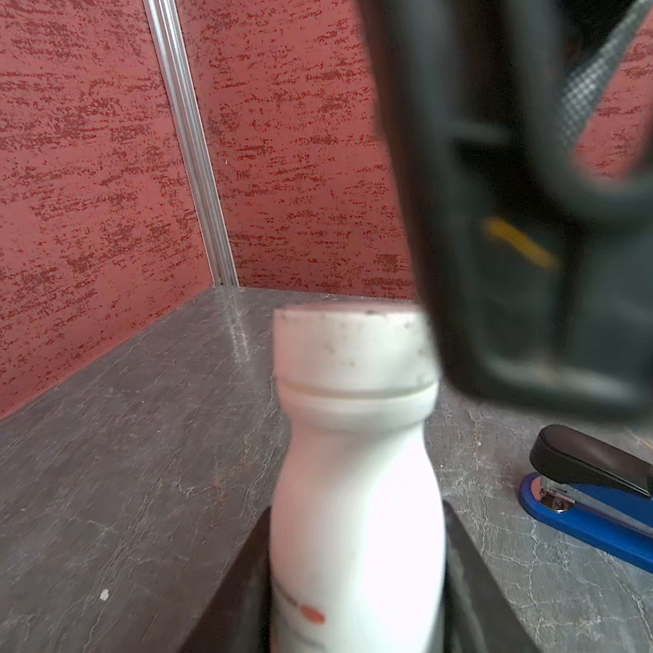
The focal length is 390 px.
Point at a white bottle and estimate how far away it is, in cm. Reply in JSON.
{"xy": [357, 520], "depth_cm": 6.3}
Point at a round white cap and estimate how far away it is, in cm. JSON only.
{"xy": [350, 349], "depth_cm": 6.1}
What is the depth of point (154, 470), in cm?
34.7
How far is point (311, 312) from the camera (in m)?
0.062
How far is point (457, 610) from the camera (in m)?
0.070
